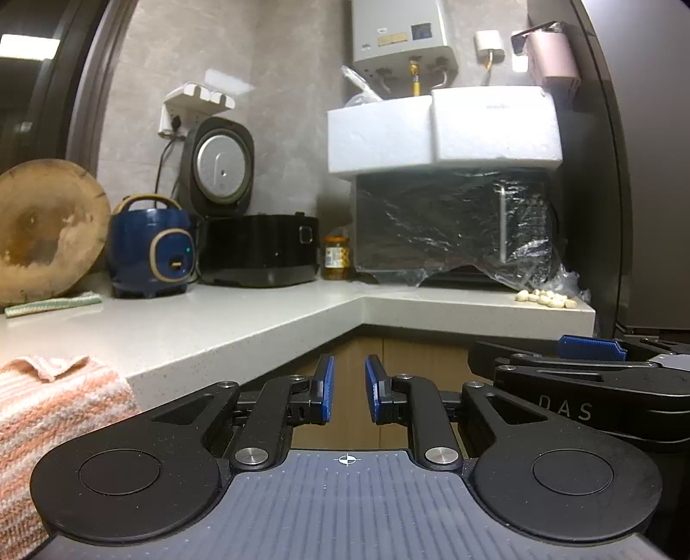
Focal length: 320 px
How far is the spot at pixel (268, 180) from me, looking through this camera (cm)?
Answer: That's 106.7 cm.
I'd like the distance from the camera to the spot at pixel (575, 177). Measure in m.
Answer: 0.640 m or so.
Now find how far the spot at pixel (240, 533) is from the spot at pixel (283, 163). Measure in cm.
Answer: They're about 111.2 cm apart.
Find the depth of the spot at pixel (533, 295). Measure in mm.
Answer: Approximately 539 mm.
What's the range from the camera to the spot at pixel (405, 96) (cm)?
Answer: Depth: 102.8 cm.
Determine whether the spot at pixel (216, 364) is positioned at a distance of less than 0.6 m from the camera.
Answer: Yes
